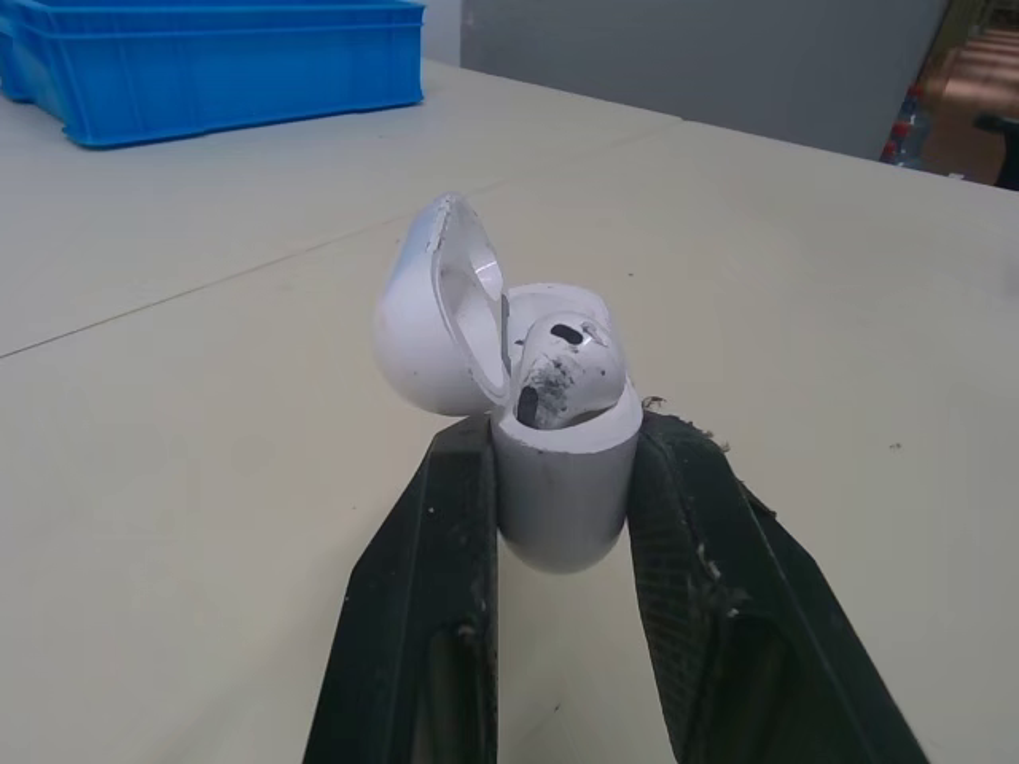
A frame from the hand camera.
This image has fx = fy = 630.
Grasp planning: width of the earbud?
~1.4 centimeters

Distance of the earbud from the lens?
~7.6 centimeters

